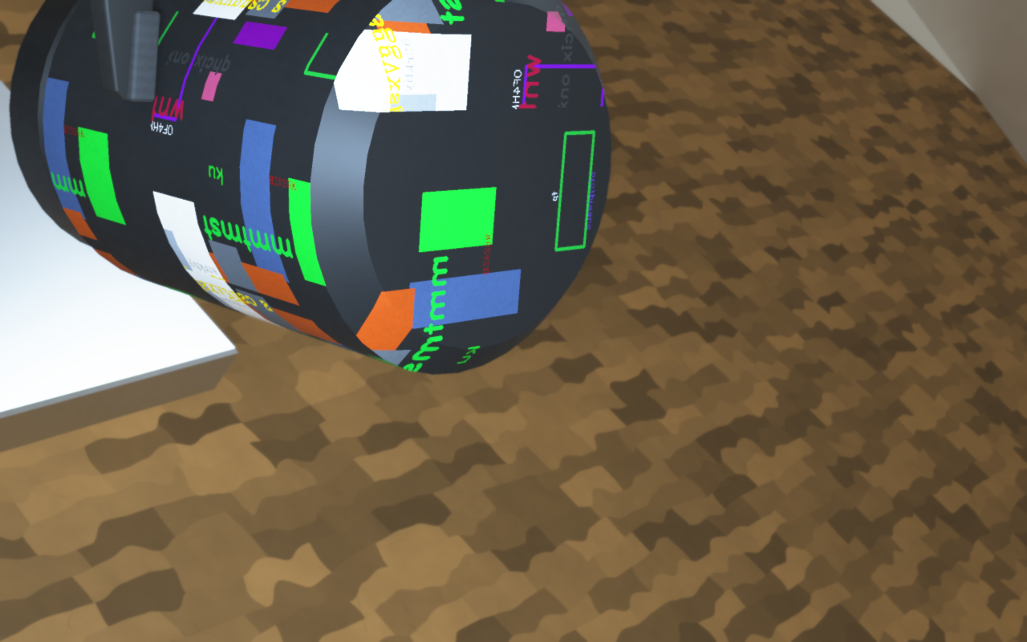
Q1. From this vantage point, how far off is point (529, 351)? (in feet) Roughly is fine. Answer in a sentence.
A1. The depth is 8 feet.

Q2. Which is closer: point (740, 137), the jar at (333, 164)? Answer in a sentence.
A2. The closer one is the jar at (333, 164).

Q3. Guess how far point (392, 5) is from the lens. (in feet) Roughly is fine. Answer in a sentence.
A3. Point (392, 5) sits about 1 foot away.

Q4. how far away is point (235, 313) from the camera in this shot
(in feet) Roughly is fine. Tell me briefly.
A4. Estimated at 6 feet.

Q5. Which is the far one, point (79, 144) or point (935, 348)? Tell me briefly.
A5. Farther: point (935, 348)

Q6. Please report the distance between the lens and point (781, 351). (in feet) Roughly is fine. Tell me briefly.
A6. Maybe 9 feet.

